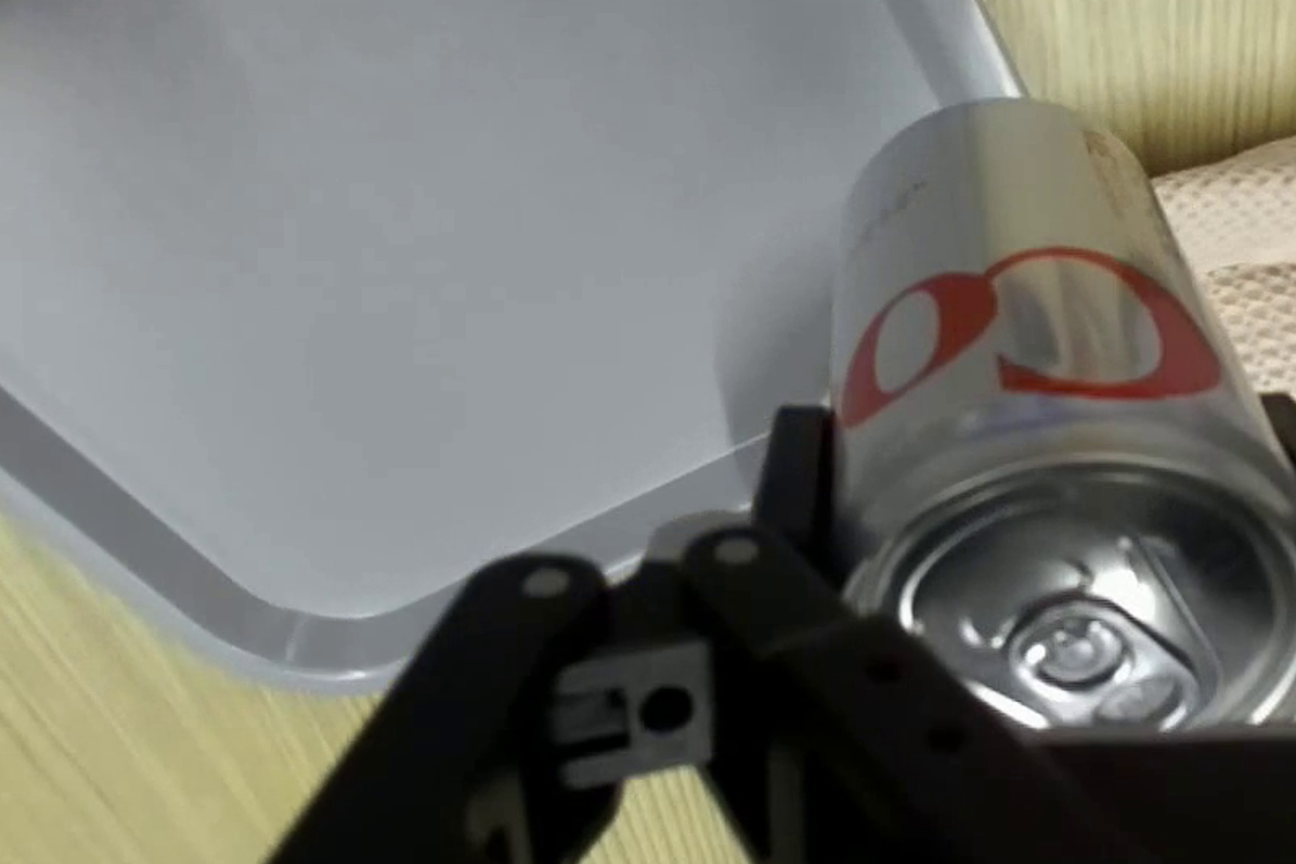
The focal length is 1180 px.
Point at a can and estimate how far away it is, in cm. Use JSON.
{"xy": [1072, 508], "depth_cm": 12.8}
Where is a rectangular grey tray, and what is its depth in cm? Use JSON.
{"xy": [308, 252], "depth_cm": 31.2}
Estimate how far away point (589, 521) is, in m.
0.366
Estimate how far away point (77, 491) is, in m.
0.343
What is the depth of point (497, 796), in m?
0.093
